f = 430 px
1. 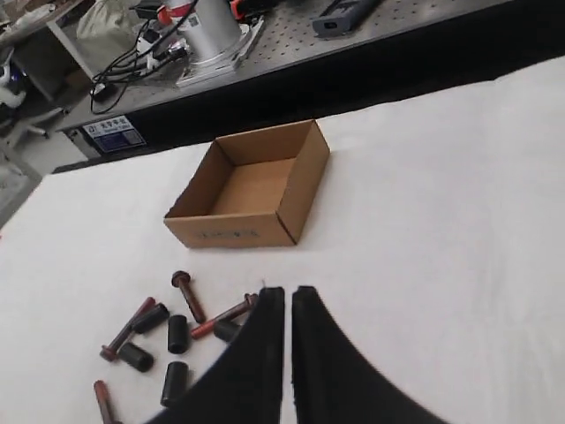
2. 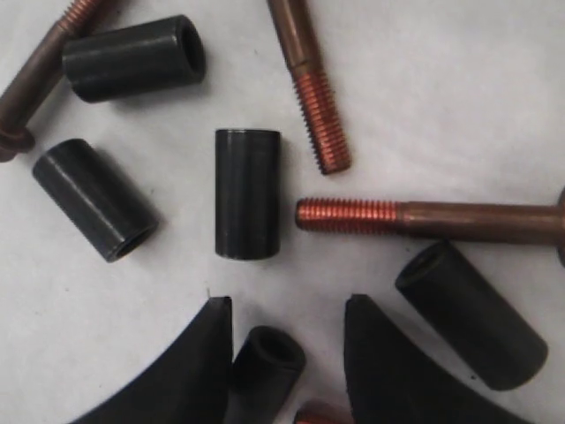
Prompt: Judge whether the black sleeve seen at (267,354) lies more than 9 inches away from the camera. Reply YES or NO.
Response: NO

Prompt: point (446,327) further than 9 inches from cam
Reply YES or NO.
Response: NO

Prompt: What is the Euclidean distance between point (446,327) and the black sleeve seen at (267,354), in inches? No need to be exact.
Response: 2

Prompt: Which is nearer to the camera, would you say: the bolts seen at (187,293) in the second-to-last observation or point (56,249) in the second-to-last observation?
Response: bolts seen at (187,293) in the second-to-last observation

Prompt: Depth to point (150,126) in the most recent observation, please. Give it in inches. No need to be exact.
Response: 5

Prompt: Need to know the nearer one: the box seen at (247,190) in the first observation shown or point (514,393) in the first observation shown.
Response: point (514,393) in the first observation shown

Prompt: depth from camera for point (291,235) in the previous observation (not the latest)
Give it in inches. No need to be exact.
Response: 17

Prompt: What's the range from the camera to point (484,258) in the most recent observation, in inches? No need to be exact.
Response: 4

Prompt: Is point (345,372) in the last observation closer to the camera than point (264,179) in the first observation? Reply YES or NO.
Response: YES

